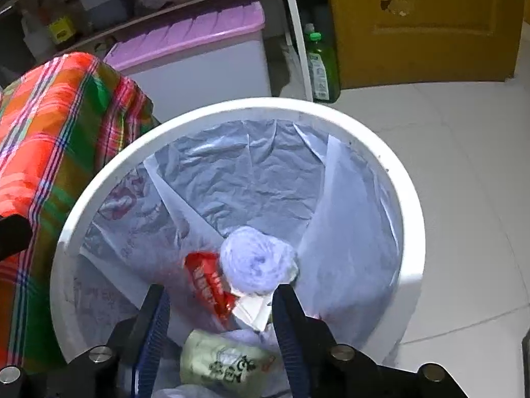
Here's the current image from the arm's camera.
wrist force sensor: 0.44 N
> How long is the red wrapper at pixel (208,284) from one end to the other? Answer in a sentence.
The maximum extent of the red wrapper at pixel (208,284) is roughly 8.1 cm.
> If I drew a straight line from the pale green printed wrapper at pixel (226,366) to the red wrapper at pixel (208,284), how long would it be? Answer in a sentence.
In the real scene, the pale green printed wrapper at pixel (226,366) and the red wrapper at pixel (208,284) are separated by 10.3 cm, point to point.
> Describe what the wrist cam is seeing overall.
The camera looks down into a round white-rimmed bin lined with a translucent plastic bag, with some wrappers and a pale lavender ball-like item inside. Black gripper fingers reach in from the bottom of the frame. Around the bin are a plaid cloth, a storage box with a purple lid, a green bottle and a light tiled floor.
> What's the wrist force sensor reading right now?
0.44 N
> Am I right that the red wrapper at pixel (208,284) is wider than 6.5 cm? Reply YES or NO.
NO.
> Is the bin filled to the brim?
No, just a few items.
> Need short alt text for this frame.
A black gripper over a lined white trash bin holding a few bits of rubbish.
